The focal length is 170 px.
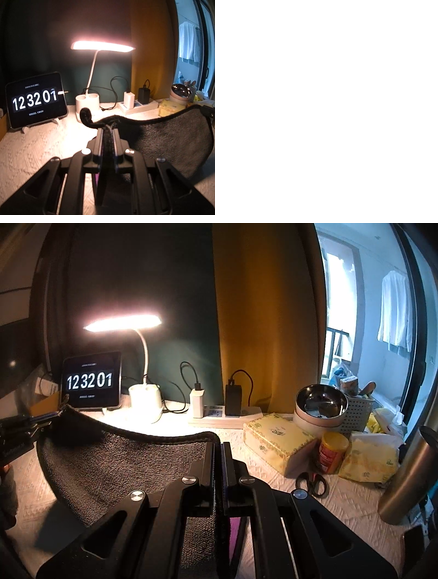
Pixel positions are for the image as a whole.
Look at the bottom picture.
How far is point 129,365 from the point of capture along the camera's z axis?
47.0 cm

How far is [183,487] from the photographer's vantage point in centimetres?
6.9

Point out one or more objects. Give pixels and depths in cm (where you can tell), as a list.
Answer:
- orange jar [331,453]: 23.1 cm
- steel flask [411,475]
- steel bowl [320,401]: 32.1 cm

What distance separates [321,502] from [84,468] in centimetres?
33.1

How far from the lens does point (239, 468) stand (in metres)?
0.091

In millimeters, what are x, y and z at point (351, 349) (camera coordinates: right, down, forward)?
(1674, -668, 1542)

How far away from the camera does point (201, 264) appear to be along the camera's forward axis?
0.996 ft

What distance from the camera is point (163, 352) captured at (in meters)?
0.420

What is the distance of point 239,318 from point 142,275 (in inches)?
11.55

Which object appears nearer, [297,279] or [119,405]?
[297,279]

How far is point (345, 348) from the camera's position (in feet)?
5.362

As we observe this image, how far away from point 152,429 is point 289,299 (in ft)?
1.422

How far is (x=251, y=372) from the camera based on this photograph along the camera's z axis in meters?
0.410

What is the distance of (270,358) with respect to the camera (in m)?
0.372

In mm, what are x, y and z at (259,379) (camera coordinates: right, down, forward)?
(106, -56, 412)

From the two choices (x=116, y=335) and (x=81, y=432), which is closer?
(x=81, y=432)

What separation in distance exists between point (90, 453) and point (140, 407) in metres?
0.287

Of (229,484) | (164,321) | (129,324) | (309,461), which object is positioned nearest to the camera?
(229,484)
